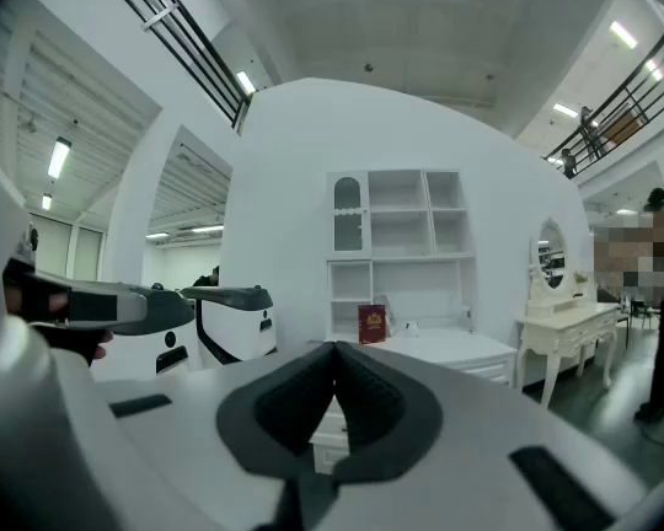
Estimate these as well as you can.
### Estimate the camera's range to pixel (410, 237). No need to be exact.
Around 138 centimeters.

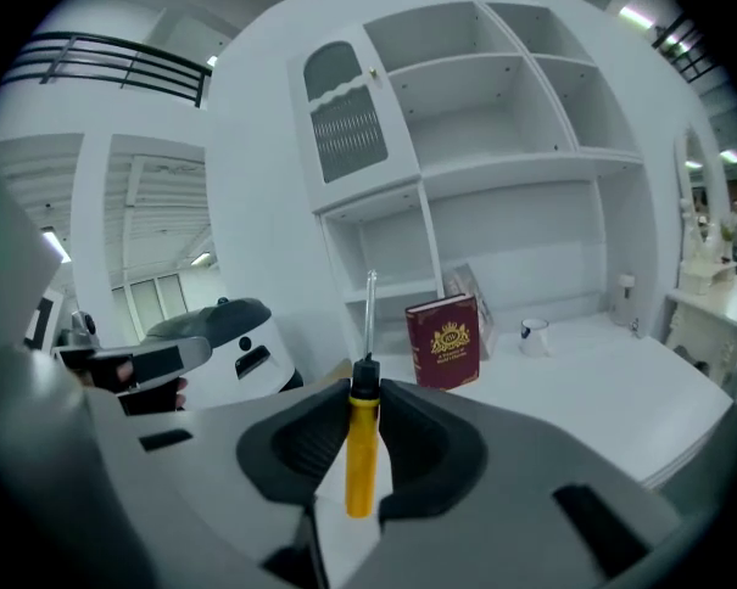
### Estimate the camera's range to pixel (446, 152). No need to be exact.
Around 53 centimeters.

